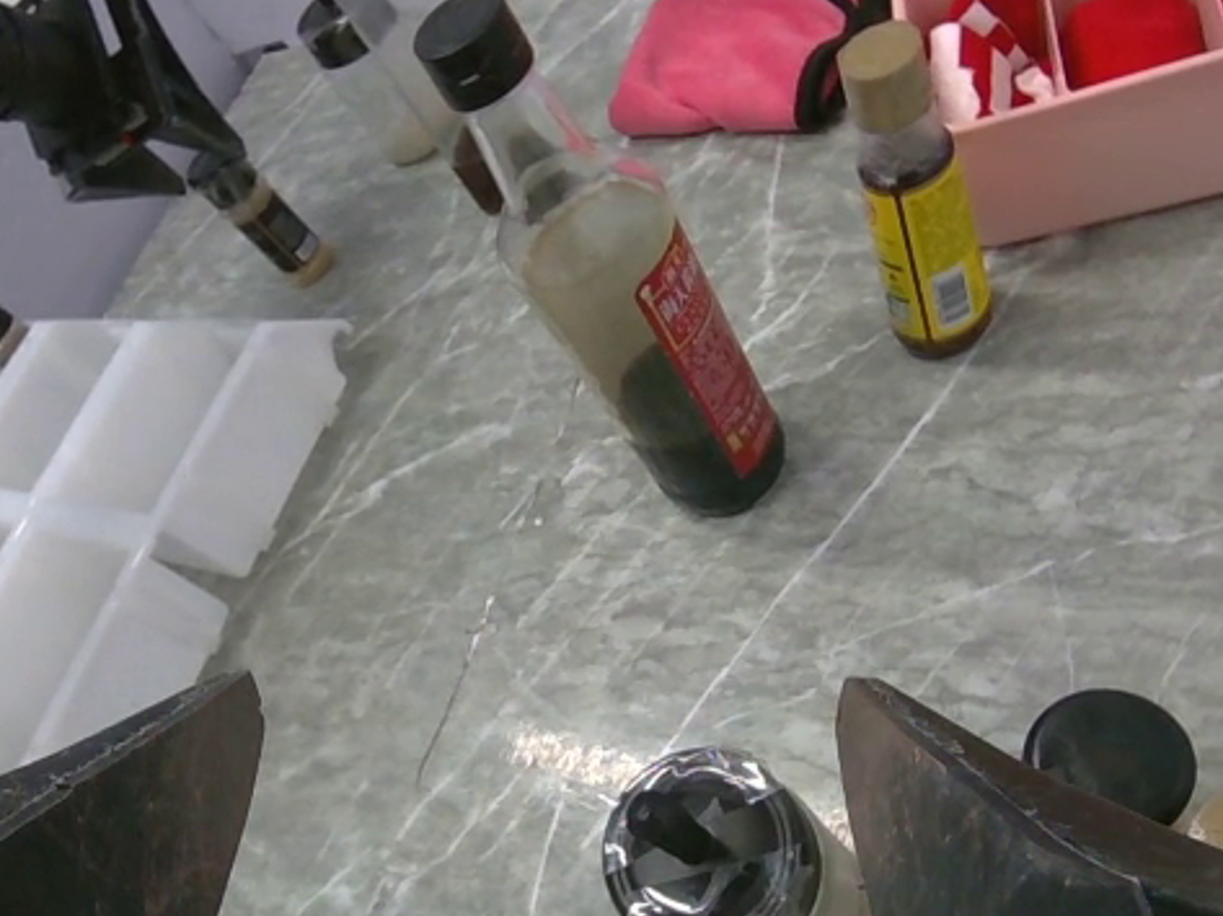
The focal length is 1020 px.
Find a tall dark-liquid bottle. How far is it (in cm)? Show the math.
Pixel: (595, 247)
Opposite edges: (530, 300), (668, 205)
Span in the image = √((668 − 530)² + (300 − 205)²) = 168 px
Physical span ≈ 5.9 cm
Distance = focal length × physical span ÷ span in the image = 1020 × 5.9 ÷ 168 = 35.8 cm
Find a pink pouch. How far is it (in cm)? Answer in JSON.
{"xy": [740, 40], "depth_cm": 61.0}
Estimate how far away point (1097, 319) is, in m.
0.44
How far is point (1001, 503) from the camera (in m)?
0.42
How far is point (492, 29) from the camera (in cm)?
29.2
